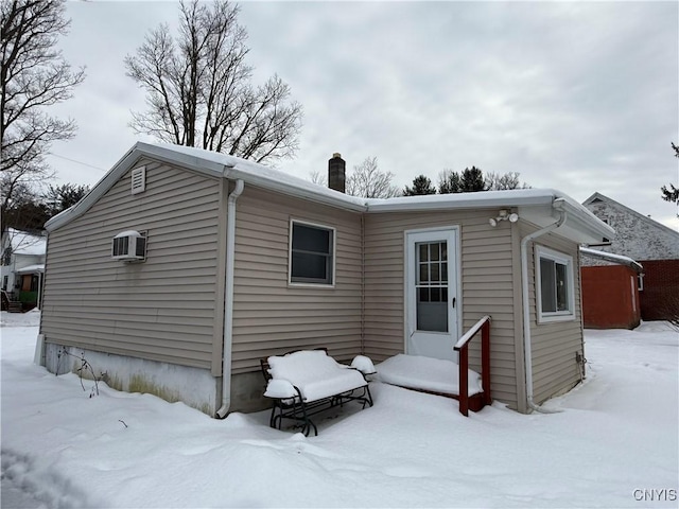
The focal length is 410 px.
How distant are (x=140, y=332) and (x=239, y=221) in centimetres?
241

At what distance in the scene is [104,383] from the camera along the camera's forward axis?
6461 millimetres

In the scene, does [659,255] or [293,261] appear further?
[659,255]

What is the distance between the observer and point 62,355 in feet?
25.2

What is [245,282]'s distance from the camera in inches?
195

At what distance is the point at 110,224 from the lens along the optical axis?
6762 millimetres

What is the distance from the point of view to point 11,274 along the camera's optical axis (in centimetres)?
2653

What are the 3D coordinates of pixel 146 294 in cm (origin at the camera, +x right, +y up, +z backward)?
(-273, -56, -584)

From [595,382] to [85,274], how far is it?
30.3 ft

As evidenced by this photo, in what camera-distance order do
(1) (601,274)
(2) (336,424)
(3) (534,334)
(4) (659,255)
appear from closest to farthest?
(2) (336,424)
(3) (534,334)
(1) (601,274)
(4) (659,255)

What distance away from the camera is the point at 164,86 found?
1792cm

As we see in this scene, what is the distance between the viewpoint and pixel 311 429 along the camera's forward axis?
4633 millimetres

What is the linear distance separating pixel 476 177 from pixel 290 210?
23.3 m

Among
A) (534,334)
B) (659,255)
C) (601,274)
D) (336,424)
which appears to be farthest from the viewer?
(659,255)

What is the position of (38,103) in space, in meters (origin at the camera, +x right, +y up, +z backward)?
(-11.88, 5.97, -16.28)

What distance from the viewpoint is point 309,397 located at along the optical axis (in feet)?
14.4

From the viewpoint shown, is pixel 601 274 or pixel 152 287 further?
pixel 601 274

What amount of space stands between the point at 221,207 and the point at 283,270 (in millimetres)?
1188

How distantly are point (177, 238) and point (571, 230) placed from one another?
593 cm

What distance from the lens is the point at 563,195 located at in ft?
16.8

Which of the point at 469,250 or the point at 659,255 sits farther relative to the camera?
the point at 659,255

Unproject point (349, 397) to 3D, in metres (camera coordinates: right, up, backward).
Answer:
(0.13, -1.84, -5.33)

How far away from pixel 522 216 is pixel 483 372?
6.89 feet
